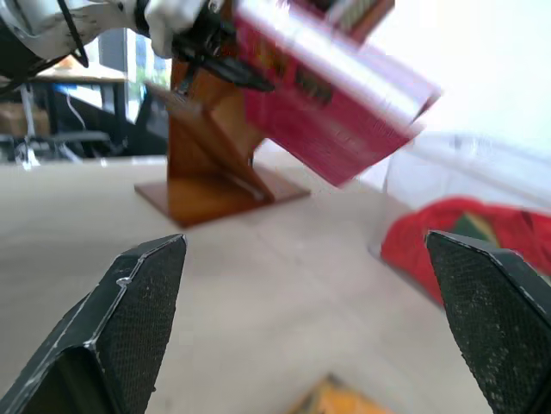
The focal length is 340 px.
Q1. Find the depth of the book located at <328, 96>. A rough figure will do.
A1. 30 centimeters

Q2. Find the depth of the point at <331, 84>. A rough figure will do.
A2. 29 centimeters

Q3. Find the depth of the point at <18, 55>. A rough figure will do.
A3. 30 centimeters

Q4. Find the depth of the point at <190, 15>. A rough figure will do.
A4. 29 centimeters

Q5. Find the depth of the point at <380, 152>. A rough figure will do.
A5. 32 centimeters

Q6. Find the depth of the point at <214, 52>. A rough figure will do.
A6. 32 centimeters

